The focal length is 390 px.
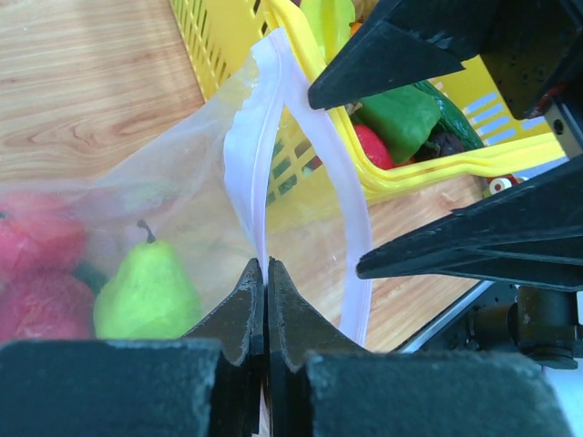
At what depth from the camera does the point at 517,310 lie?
0.480 m

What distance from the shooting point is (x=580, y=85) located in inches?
5.70

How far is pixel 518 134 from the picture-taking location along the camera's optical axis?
435 millimetres

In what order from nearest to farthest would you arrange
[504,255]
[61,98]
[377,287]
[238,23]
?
[504,255] < [238,23] < [61,98] < [377,287]

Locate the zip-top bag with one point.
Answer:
(178, 196)

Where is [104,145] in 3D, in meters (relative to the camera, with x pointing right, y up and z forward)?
(-0.196, 0.077, 0.401)

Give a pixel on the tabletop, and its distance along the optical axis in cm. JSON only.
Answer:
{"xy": [14, 82], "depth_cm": 38.2}

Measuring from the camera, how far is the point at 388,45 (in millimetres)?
156

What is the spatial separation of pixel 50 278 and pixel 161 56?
1.014ft

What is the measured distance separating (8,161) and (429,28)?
0.381 m

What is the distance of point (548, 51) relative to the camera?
13.7 cm

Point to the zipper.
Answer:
[241,164]

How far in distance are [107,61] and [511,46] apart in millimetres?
418

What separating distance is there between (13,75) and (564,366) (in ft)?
2.129

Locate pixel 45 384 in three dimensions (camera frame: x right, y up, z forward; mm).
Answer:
(-20, -14, 30)

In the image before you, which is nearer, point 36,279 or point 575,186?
point 575,186

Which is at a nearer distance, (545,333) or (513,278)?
(513,278)

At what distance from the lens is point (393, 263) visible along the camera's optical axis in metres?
0.133

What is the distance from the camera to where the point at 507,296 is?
0.563 metres

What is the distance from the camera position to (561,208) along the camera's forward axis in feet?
0.333
